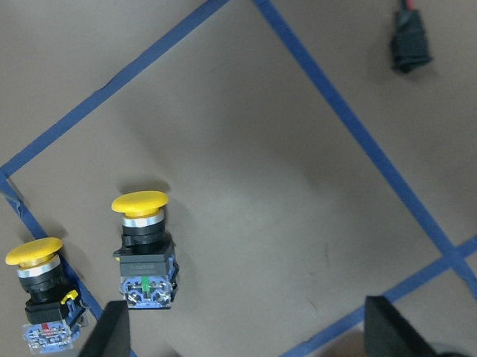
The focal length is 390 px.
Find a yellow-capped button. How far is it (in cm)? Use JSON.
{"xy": [141, 204], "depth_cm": 25.5}
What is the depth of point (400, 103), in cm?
26.2
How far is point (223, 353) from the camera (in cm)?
29.4
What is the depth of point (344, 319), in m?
0.28
